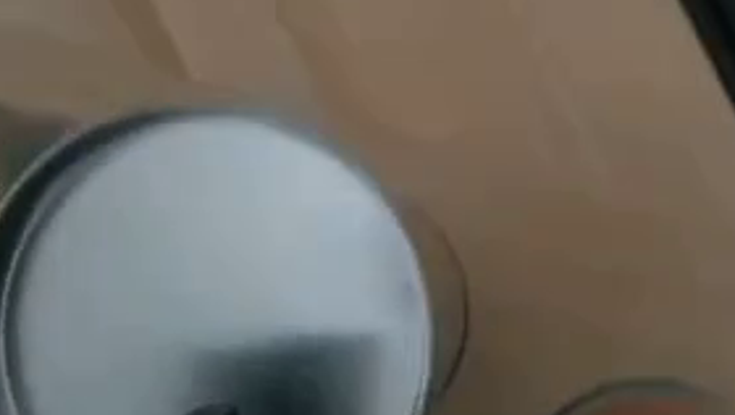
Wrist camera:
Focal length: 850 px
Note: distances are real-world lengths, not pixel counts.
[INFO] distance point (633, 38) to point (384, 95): 0.108 m
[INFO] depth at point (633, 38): 0.358 m
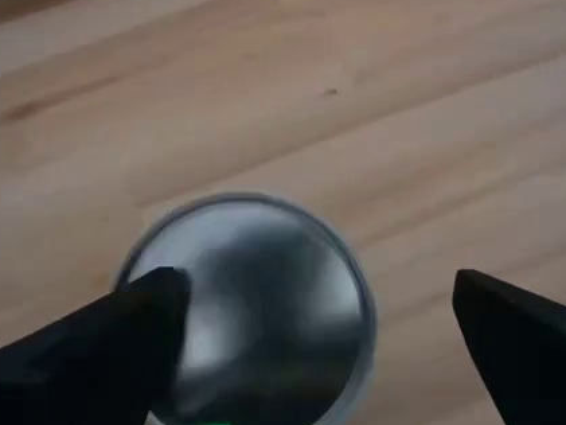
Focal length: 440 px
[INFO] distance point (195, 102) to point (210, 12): 0.050 m
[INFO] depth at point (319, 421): 0.100 m
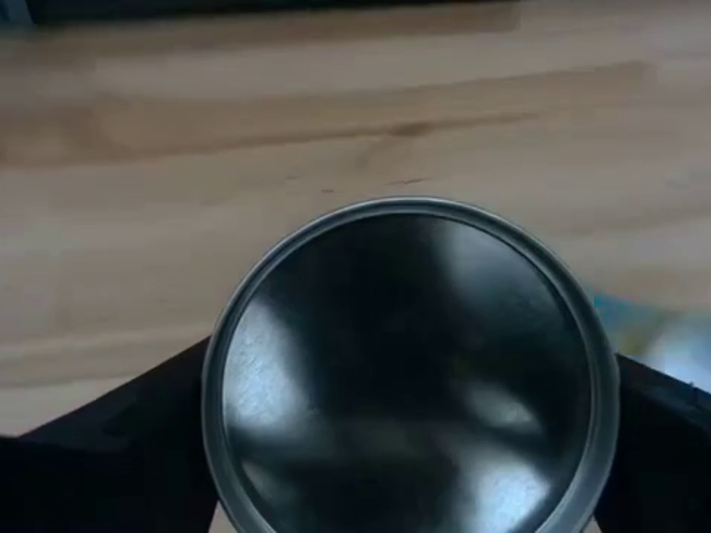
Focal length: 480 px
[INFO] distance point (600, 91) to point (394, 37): 0.119 m
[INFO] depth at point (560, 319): 0.079 m
